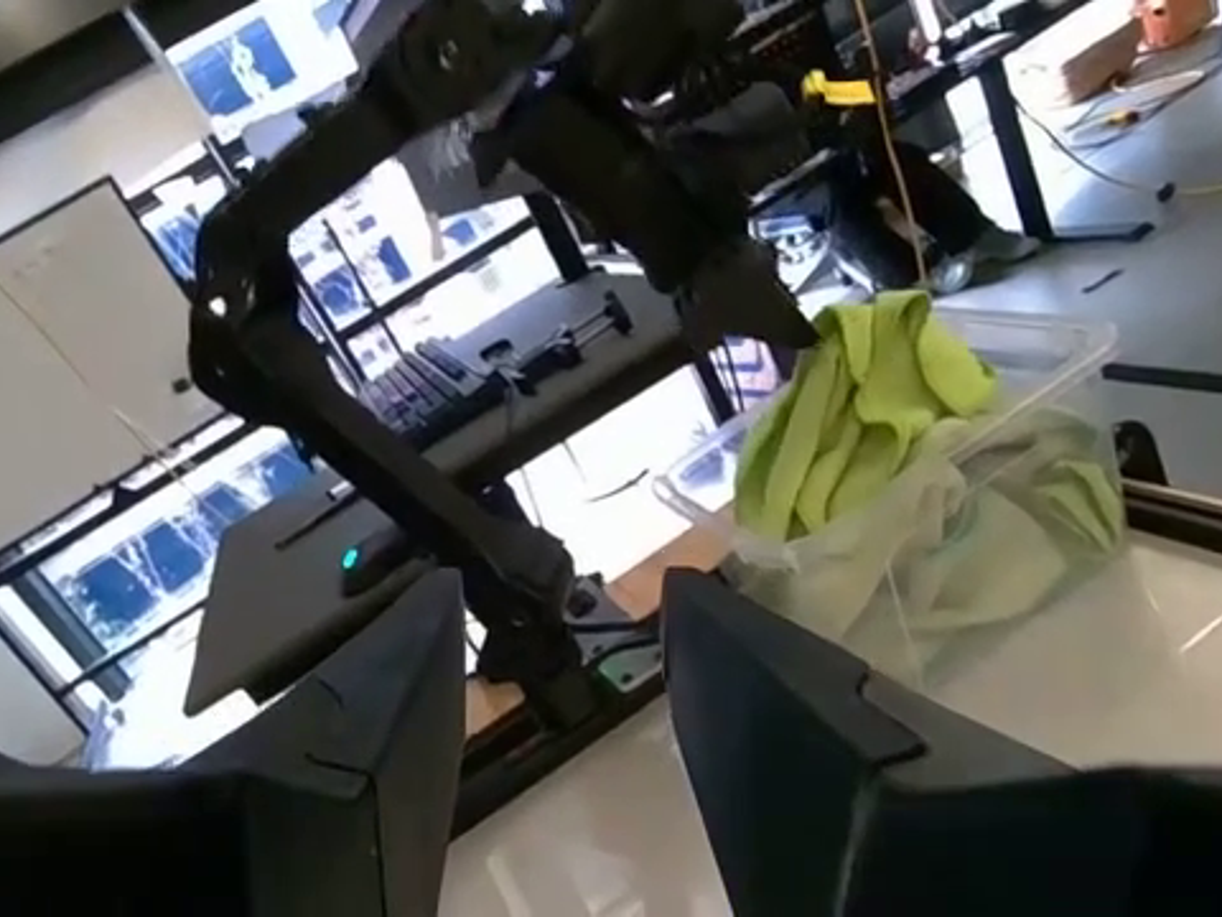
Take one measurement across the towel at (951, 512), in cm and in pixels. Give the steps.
Actual span ≈ 21.2 cm
Endpoints: (774, 408), (1070, 583)
Span in pixels = √((1070 - 774)² + (583 - 408)²) = 344 px
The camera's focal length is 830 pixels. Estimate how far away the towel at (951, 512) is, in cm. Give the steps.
Depth = focal length × actual span / span in pixels = 830 × 21.2 / 344 = 51.2 cm
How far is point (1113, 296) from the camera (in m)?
2.44
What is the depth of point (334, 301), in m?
3.16
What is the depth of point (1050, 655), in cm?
48.8
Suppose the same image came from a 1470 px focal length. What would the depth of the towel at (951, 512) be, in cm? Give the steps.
Depth = focal length × actual span / span in pixels = 1470 × 21.2 / 344 = 90.6 cm
